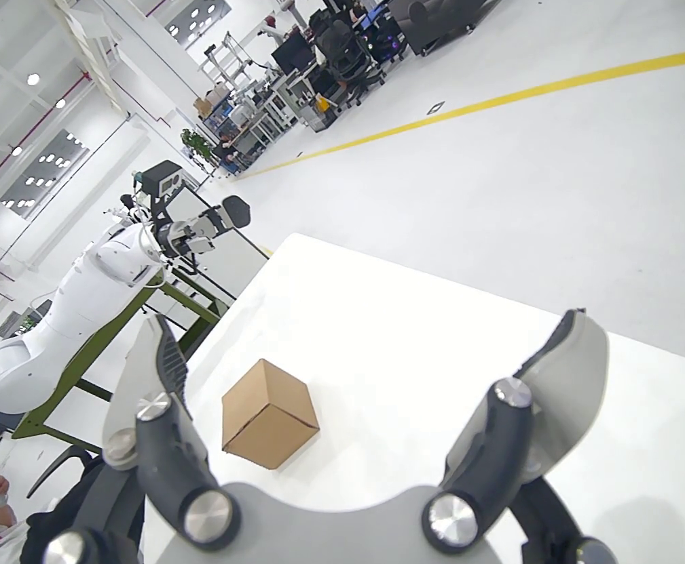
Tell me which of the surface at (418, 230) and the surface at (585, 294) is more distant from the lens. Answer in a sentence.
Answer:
The surface at (418, 230) sits farther back.
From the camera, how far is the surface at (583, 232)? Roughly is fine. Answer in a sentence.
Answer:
The depth is 1.0 meters.
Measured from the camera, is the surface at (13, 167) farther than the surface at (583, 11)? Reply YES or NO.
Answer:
YES
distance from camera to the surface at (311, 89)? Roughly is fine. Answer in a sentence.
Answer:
I'd say 2.8 meters.
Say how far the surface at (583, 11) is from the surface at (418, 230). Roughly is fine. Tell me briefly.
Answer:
Best guess: 1.8 meters.
